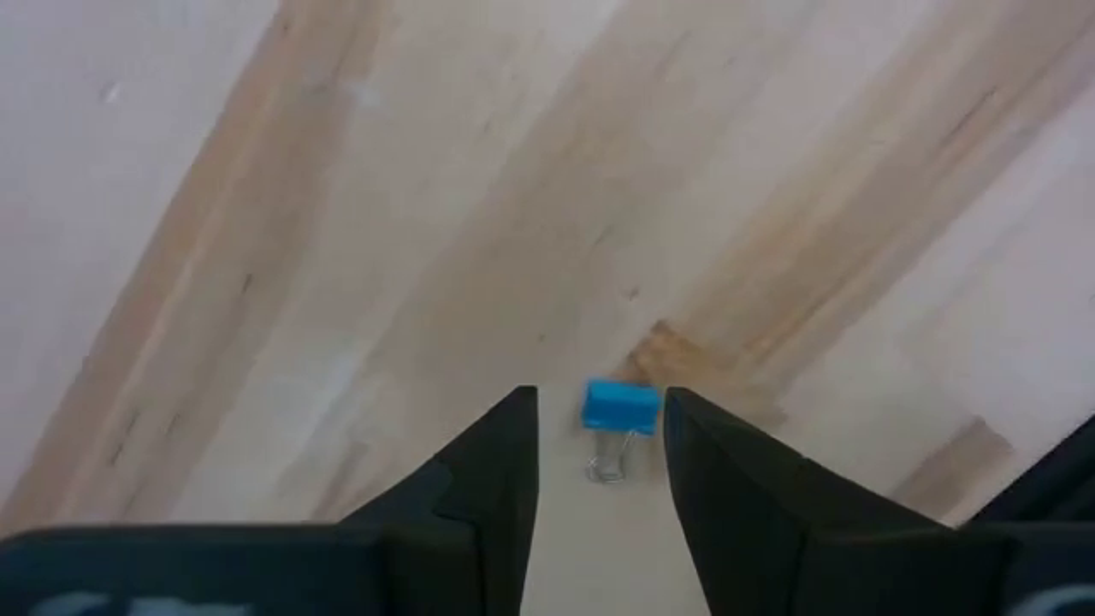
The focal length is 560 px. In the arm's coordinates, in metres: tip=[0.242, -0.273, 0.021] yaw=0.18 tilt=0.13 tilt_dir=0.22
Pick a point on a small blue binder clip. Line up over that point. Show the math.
Small blue binder clip: at (620, 408)
Spot straight below the gripper: (587, 372)
Offset right in the picture ≈ 0.007 m
Offset up in the picture ≈ -0.006 m
Picture right, in the arm's axes = (cos(yaw), sin(yaw)) = (cos(0.18), sin(0.18)) = (0.984, 0.179)
Picture up, in the arm's axes = (-sin(yaw), cos(yaw)) = (-0.179, 0.984)
Move = offset right × picture right + offset up × picture up = 0.007 × (0.984, 0.179) + (-0.006) × (-0.179, 0.984) = (0.008, -0.005) m
Goal = tip + move = (0.242, -0.273) + (0.008, -0.005) = (0.250, -0.278) m
Distance to move = √(0.008² + (-0.005)²) = 0.009 m
Lined up before moving (within 0.02 m)? 0.009 < 0.02, so yes
